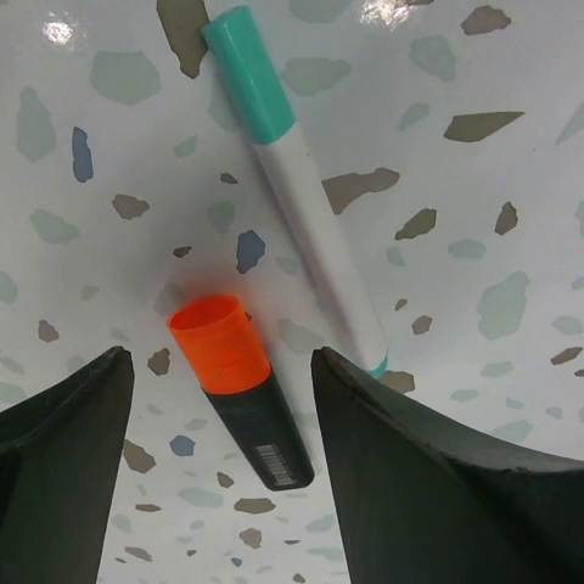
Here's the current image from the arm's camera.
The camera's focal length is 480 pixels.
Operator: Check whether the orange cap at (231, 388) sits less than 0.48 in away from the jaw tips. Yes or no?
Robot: No.
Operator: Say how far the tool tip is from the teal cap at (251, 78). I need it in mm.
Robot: 79 mm.
